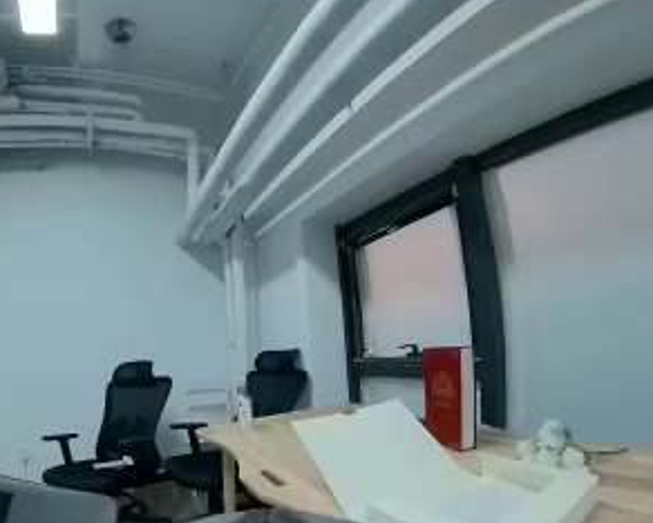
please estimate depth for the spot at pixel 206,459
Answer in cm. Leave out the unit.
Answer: 149.3
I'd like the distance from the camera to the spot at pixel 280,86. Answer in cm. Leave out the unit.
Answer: 125.0
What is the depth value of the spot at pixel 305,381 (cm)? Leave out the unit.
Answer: 185.8
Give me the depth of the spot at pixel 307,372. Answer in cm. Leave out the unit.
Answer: 190.1
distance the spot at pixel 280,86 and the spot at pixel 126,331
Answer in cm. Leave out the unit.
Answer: 200.1
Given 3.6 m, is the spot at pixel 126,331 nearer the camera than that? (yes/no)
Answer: Yes.
